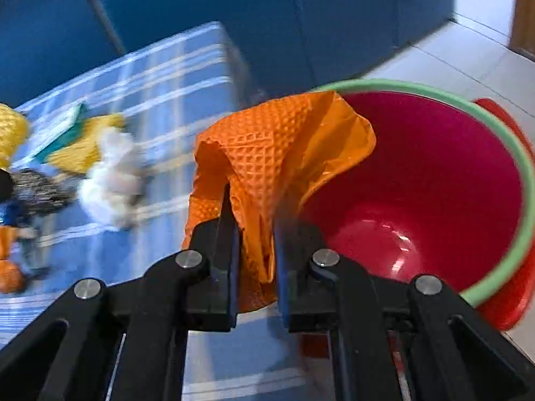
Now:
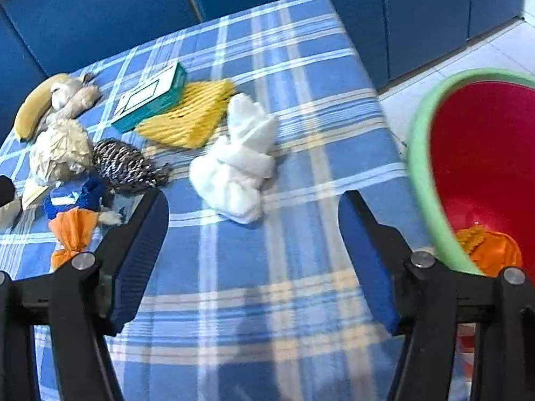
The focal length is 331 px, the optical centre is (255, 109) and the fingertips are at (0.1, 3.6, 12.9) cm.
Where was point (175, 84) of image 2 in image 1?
[78, 120]
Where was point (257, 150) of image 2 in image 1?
[124, 172]
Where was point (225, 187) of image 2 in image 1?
[100, 203]
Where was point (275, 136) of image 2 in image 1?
[141, 160]
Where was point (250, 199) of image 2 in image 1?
[118, 212]
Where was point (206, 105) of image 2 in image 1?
[99, 136]
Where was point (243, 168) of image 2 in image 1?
[111, 187]
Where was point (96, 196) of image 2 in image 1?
[16, 215]
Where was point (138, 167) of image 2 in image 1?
[48, 191]
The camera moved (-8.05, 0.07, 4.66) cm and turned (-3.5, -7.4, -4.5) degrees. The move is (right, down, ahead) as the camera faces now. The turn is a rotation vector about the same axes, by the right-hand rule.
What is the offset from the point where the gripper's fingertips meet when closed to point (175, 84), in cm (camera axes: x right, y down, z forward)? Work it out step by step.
Same point in image 1: (78, 120)
Lens distortion: too large to triangulate
Estimated depth ~ 32.1 cm
Right of the camera ~ -8.0 cm
Down from the camera ~ -2.5 cm
Offset = (right, down, depth) - fingertips = (-8.0, -2.5, 32.1) - (0.1, 3.6, 12.9) = (-8.1, -6.1, 19.2) cm
Between the fingers? no
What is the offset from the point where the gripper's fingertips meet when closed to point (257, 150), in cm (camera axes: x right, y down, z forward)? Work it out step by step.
Same point in image 1: (124, 172)
Lens distortion: too large to triangulate
Estimated depth ~ 23.0 cm
Right of the camera = (x - centre x) * depth / focal length = (257 - 255) * 23.0 / 331 = 0.1 cm
Down from the camera = (y - centre y) * depth / focal length = (150 - 109) * 23.0 / 331 = 2.8 cm
Offset = (right, down, depth) - fingertips = (0.1, 2.8, 23.0) - (0.1, 3.6, 12.9) = (0.0, -0.8, 10.1) cm
Between the fingers? no
